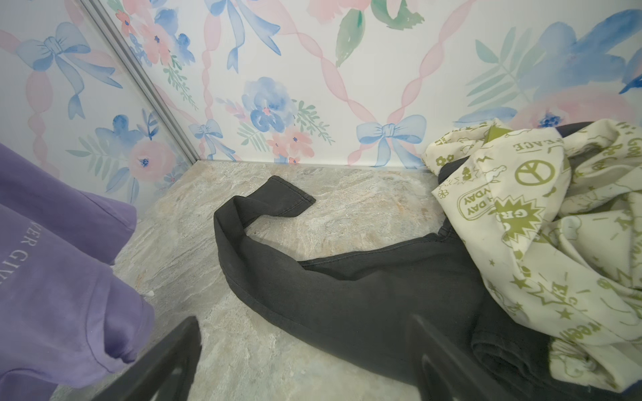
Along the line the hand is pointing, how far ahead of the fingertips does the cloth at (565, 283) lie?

approx. 0.091 m

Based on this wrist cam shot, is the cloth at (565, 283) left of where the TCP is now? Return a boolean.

false

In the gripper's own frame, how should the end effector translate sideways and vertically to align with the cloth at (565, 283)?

right by 0.246 m, then down by 0.071 m

